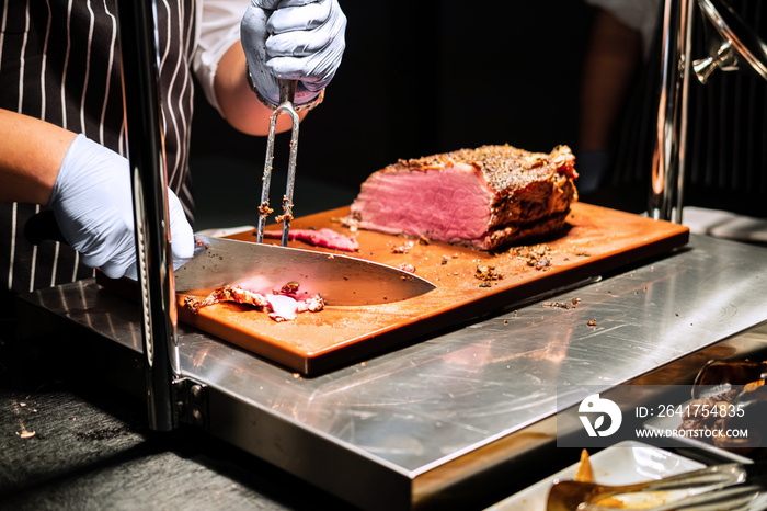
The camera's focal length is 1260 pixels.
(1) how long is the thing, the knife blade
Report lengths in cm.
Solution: Around 23.0 cm long.
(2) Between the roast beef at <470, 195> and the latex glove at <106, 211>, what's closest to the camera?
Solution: The closer one is the latex glove.
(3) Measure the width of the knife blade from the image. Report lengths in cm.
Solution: Somewhere near 4.3 cm.
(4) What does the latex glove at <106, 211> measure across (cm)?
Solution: 9.8 cm
